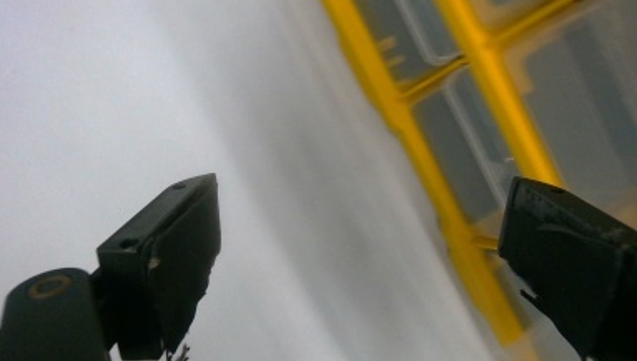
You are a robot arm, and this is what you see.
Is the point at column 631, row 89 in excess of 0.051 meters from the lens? yes
